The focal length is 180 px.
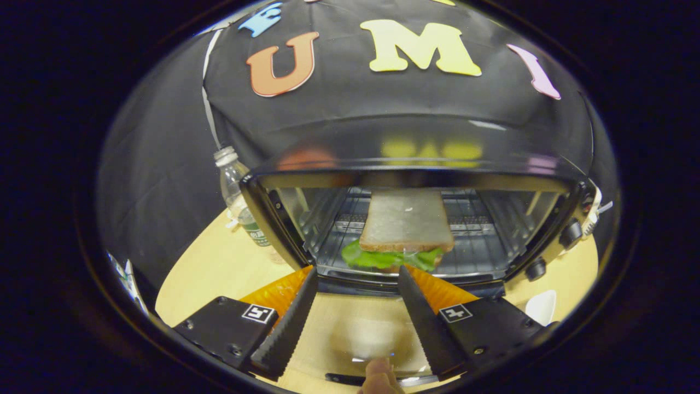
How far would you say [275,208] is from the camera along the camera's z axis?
0.150 m

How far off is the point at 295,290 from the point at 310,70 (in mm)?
617

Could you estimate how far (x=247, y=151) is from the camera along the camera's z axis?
1.866 ft

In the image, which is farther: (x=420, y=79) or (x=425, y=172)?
(x=420, y=79)

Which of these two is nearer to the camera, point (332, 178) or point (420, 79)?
point (332, 178)

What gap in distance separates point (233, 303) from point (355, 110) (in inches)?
20.84

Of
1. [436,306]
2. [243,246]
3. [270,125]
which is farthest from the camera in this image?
[270,125]

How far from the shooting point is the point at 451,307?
63 mm

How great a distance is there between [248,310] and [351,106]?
1.753 ft

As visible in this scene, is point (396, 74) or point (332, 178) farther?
point (396, 74)

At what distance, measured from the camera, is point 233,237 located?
0.369 m

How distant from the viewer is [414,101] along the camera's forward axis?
40.0cm

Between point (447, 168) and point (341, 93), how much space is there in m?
0.478

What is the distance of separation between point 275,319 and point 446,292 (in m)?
0.102

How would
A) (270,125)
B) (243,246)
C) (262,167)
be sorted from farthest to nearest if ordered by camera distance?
(270,125)
(243,246)
(262,167)

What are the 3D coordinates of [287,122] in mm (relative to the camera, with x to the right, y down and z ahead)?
(-208, -291, 497)

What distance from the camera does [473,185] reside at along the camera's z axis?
0.095 meters

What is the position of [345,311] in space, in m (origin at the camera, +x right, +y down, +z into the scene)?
(-0.008, 0.188, 0.217)

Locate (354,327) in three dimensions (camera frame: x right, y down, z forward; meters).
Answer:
(0.005, 0.206, 0.191)

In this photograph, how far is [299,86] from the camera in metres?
0.425

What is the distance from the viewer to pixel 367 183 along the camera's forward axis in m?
0.113

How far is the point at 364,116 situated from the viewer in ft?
1.495

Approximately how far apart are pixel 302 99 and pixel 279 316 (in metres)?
0.585
